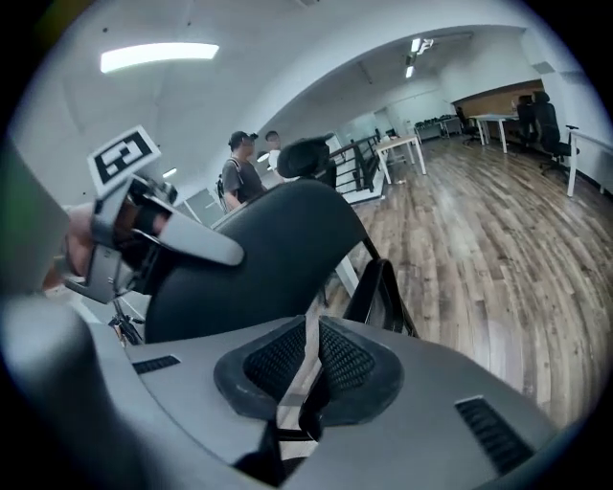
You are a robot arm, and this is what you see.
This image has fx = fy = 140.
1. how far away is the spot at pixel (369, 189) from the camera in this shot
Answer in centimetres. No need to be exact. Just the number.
258
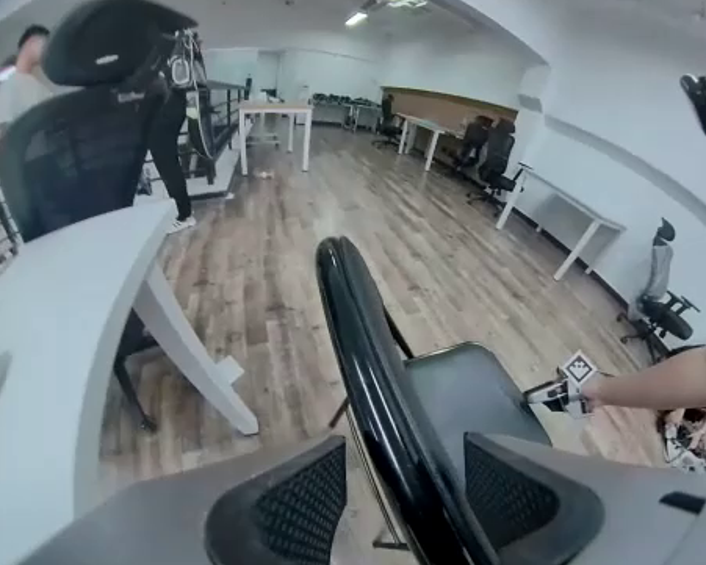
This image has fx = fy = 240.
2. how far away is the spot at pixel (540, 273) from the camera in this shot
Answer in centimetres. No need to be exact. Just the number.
180
